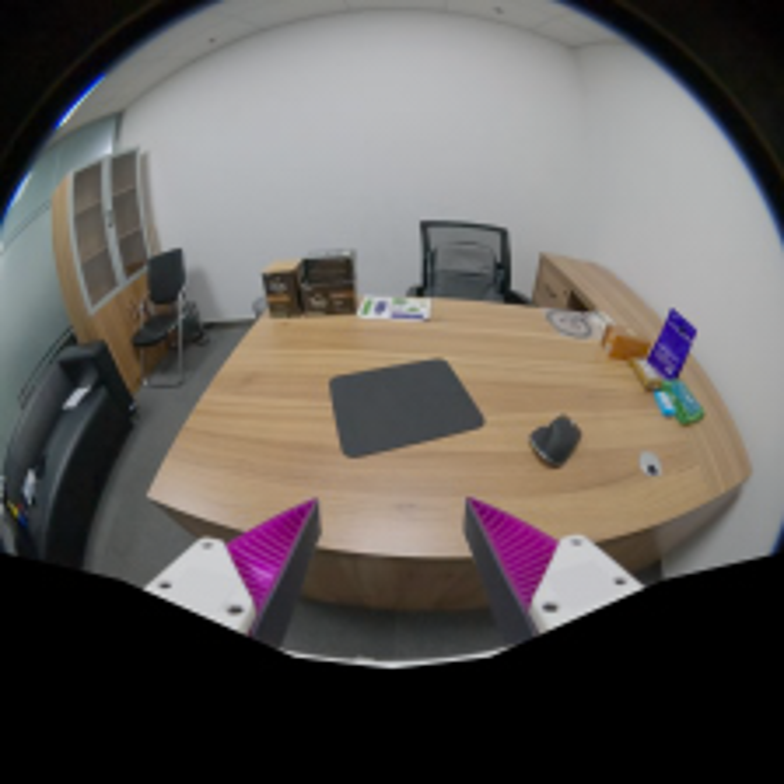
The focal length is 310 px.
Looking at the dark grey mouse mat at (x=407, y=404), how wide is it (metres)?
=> 0.248
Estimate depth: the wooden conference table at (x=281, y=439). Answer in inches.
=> 20.0
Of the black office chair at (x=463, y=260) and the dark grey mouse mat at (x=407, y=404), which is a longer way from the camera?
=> black office chair
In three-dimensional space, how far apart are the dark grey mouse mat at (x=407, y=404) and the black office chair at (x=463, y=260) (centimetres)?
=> 88.4
